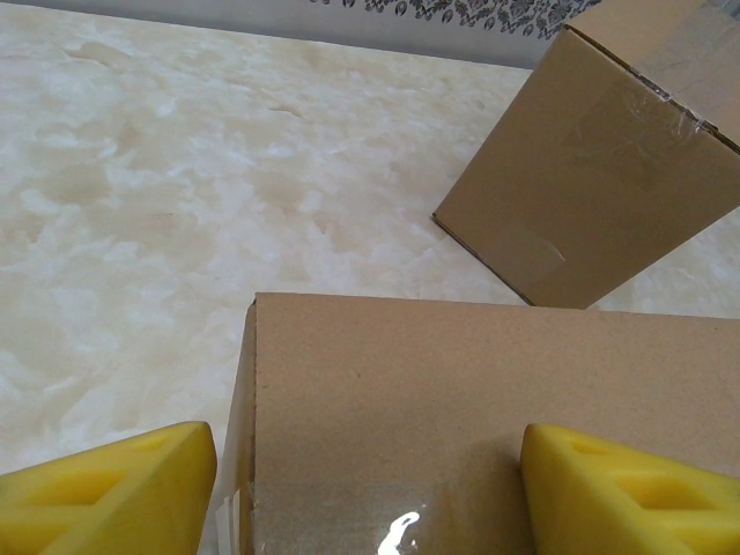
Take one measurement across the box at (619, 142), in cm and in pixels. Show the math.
Real size ≈ 12.8 cm
Endpoints: (529, 79), (723, 215)
Size in the image = √((723 - 529)² + (215 - 79)²) = 237 px
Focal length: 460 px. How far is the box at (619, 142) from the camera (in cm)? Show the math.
Depth = focal length × real size / size in the image = 460 × 12.8 / 237 = 24.8 cm
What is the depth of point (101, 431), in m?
0.22
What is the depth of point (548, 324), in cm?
11.6
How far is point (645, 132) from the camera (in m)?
0.24
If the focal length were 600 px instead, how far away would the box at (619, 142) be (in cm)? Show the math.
Depth = focal length × real size / size in the image = 600 × 12.8 / 237 = 32.4 cm
